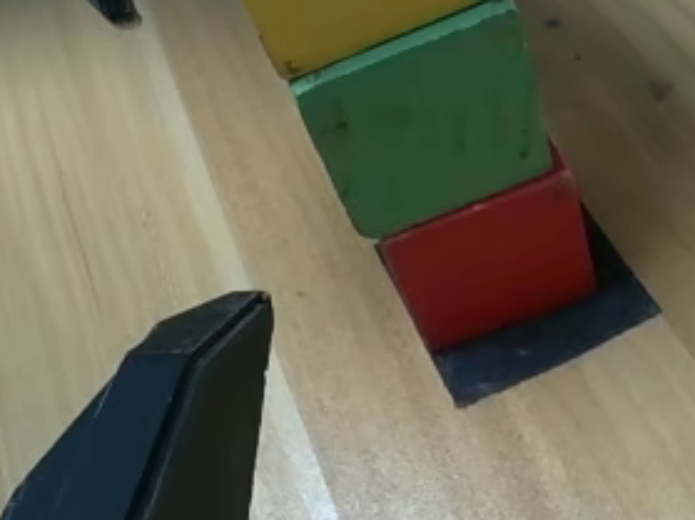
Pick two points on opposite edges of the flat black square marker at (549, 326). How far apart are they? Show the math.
Physical size ≈ 5.0 cm
Edges: (452, 399), (629, 266)
Size in pixels = √((629 − 452)² + (399 − 266)²) = 221 px
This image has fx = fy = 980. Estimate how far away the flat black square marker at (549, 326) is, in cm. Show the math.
Depth = focal length × physical size / size in pixels = 980 × 5.0 / 221 = 22.2 cm
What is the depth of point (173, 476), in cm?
8.8
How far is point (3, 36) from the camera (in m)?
0.33
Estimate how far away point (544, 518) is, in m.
0.19
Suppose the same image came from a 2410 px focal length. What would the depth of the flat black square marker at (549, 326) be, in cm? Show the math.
Depth = focal length × physical size / size in pixels = 2410 × 5.0 / 221 = 54.5 cm
